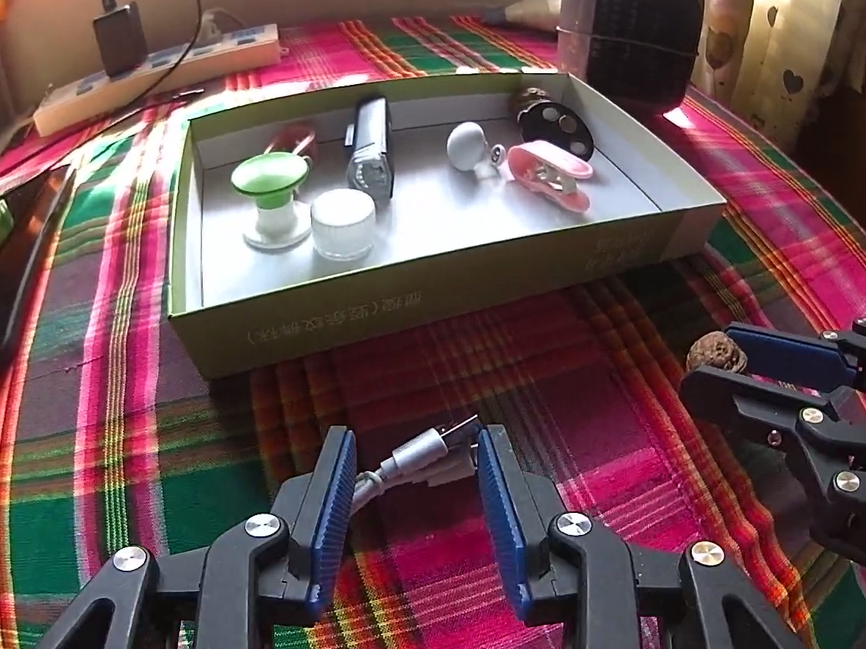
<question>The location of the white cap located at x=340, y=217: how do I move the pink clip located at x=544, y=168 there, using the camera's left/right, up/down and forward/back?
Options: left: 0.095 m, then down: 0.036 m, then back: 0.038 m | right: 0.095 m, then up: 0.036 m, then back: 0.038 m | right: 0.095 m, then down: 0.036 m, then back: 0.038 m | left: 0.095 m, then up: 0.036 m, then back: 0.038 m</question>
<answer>left: 0.095 m, then down: 0.036 m, then back: 0.038 m</answer>
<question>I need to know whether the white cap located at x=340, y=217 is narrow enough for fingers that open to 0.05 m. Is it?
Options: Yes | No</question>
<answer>Yes</answer>
